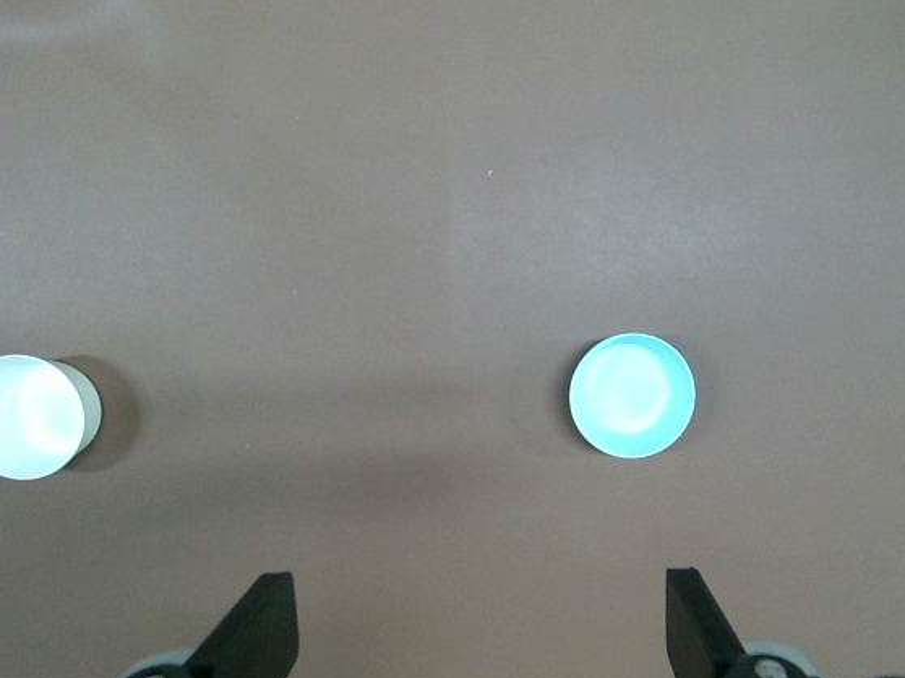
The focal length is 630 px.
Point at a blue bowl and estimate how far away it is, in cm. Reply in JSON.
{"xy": [631, 396], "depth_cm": 63.6}
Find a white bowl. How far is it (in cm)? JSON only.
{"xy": [36, 417], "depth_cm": 60.3}
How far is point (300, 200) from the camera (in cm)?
62.2
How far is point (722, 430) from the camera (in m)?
0.646
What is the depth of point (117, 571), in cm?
66.0
